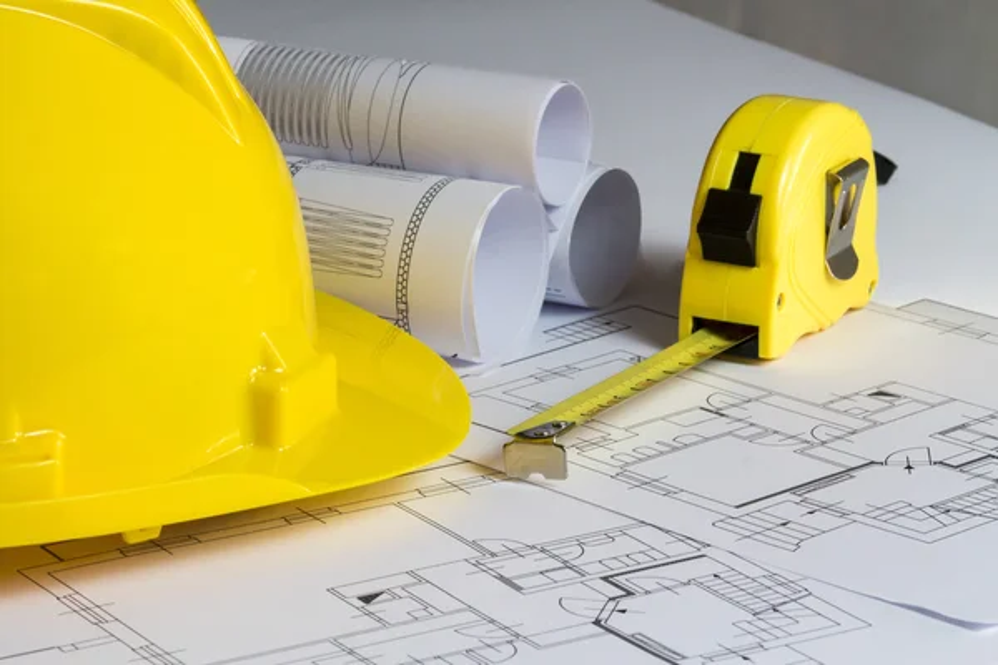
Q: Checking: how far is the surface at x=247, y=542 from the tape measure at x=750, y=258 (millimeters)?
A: 159 millimeters.
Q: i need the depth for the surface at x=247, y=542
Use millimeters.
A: 544 millimeters.
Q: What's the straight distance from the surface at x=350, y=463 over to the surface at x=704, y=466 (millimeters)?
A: 86 millimeters.
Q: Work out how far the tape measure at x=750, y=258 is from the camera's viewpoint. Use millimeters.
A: 628 millimeters.
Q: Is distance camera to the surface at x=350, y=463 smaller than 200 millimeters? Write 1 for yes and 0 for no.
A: 0
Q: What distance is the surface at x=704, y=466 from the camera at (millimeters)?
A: 582 millimeters.
